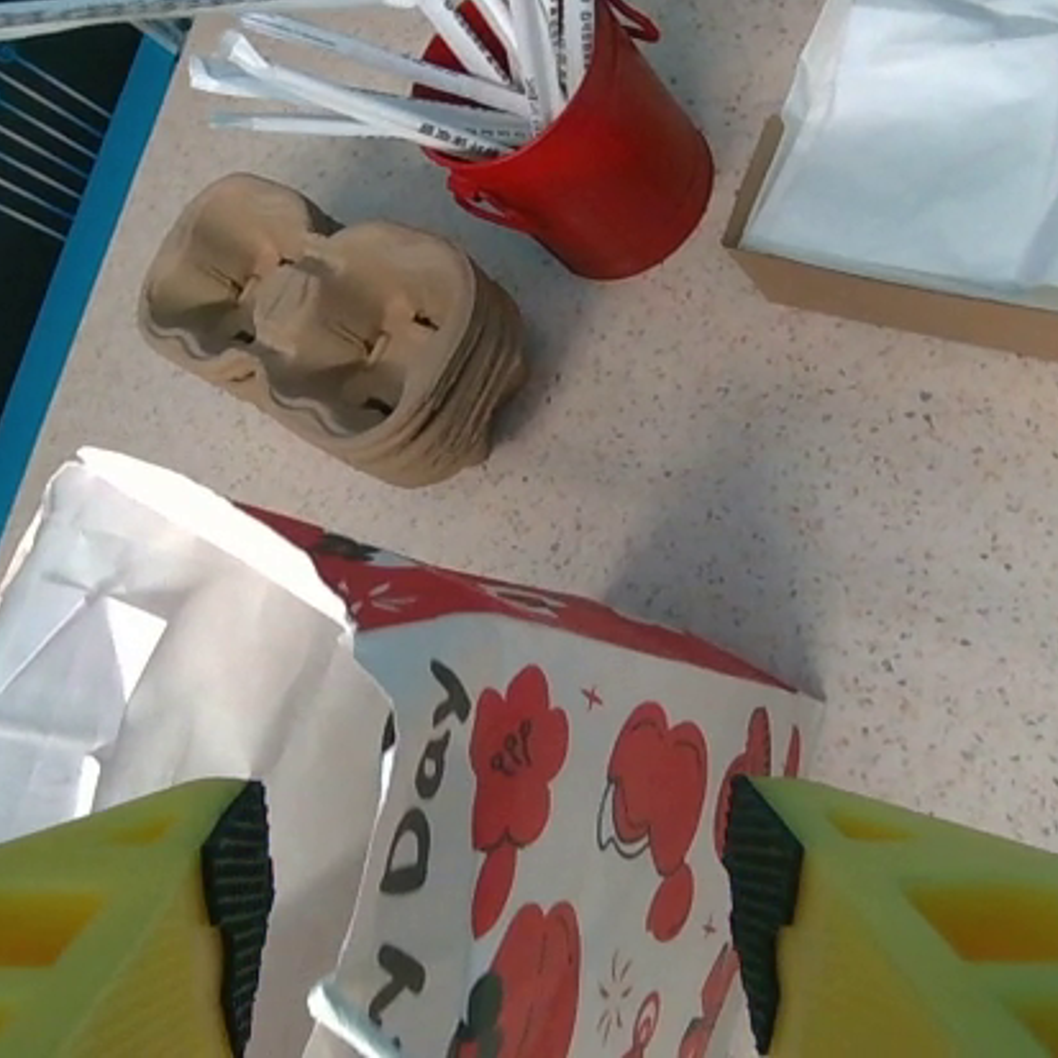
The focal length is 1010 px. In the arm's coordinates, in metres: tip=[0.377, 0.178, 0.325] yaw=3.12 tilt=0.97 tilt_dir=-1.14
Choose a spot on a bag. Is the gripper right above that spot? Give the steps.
Bag: at (580, 777)
Where the gripper would land: (990, 839)
Offset right in the picture ≈ -0.063 m
Offset up in the picture ≈ 0.015 m
Picture right, in the arm's axes = (cos(yaw), sin(yaw)) = (cos(3.12), sin(3.12)) = (-1.000, 0.022)
Picture up, in the arm's axes = (-sin(yaw), cos(yaw)) = (-0.022, -1.000)
Move = offset right × picture right + offset up × picture up = -0.063 × (-1.000, 0.022) + 0.015 × (-0.022, -1.000) = (0.063, -0.016) m
Target = tip + move = (0.377, 0.178) + (0.063, -0.016) = (0.440, 0.162) m
Length of the move = √(0.063² + (-0.016)²) = 0.065 m
Lined up (within 0.02 m)? 0.065 ≥ 0.02, so no
